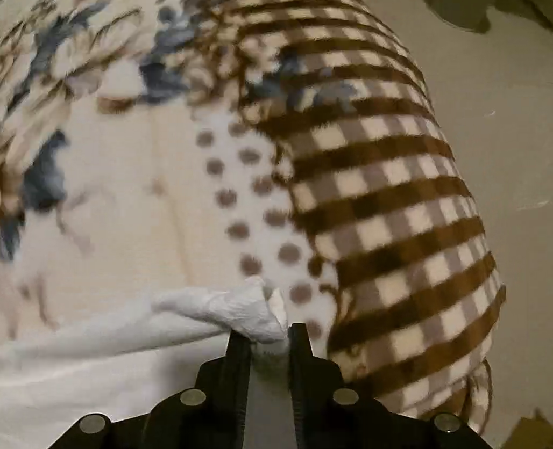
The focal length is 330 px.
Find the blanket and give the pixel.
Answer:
(378,215)

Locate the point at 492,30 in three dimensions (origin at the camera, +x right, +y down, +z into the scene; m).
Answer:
(0.574, -0.532, 0.627)

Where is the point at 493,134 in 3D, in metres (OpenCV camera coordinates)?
(0.420, -0.182, 0.524)

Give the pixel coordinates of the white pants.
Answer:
[238, 312]

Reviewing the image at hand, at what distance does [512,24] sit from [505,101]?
0.394 m

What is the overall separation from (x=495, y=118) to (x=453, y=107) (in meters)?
0.101

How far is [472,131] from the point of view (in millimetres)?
525

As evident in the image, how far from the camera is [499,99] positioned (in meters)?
0.551

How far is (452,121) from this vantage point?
531mm

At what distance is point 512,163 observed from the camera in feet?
1.662

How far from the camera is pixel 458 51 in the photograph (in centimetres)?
58.9

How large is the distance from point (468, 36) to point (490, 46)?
66 millimetres

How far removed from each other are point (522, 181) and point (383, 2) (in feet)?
1.693

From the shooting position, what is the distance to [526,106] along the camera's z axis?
1.804 ft

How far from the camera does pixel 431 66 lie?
57.1 cm

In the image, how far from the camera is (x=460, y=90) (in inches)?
21.78
